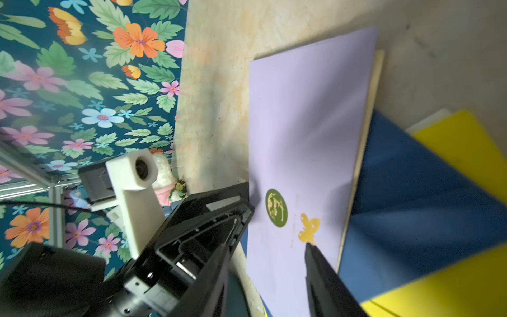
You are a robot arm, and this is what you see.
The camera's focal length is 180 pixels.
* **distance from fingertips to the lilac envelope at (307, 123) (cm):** 8.1
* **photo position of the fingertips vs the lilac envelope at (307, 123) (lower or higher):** lower
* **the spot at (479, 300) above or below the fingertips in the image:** below
